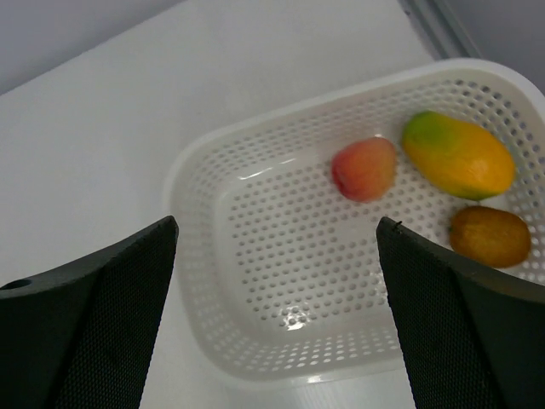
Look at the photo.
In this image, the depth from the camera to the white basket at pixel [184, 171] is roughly 33 cm.
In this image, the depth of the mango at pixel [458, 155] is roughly 29 cm.
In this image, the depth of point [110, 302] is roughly 9 cm.
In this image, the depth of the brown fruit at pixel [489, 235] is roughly 29 cm.
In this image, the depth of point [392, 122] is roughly 35 cm.
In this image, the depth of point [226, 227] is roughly 38 cm.
